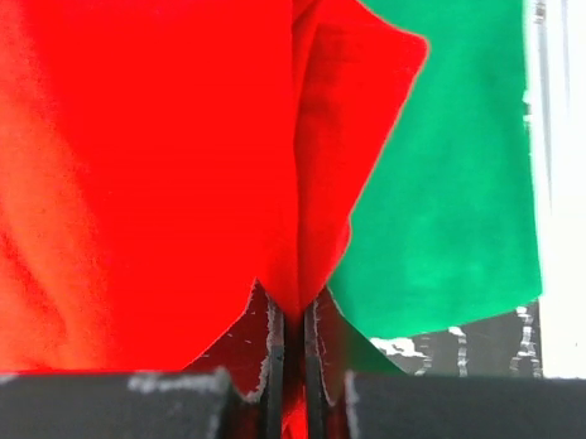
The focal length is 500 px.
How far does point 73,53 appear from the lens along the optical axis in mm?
171

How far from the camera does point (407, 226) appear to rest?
25.7 cm

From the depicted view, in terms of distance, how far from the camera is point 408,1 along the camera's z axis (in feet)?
0.804

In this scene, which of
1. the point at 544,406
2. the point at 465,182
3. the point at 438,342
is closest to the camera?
the point at 544,406

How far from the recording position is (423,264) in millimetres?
259

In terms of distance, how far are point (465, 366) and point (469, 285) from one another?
6.1 cm

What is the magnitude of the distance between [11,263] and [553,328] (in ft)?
0.974

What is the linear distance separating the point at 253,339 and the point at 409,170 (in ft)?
0.599

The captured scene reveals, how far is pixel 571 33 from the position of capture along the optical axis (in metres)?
0.309

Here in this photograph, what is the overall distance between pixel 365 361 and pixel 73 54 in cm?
14.8

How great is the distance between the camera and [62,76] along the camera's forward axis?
0.174 meters

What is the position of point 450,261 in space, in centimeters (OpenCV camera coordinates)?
(8.4, 2.2, 26.1)

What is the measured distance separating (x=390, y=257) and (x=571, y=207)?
0.155 meters

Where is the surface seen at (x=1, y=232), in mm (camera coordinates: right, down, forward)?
(-111, 5, 188)

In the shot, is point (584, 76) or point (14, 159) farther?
point (584, 76)

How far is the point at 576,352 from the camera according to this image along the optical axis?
30.9 centimetres

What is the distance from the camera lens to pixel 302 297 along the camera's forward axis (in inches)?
4.69

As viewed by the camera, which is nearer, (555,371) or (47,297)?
(47,297)

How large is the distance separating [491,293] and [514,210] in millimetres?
47

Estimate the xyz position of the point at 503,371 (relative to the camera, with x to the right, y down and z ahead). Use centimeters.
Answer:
(12.9, 9.3, 29.8)

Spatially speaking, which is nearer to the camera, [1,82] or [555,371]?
[1,82]

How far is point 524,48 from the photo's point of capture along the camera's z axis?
0.259m

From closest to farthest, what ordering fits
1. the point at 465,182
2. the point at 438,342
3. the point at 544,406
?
the point at 544,406, the point at 465,182, the point at 438,342
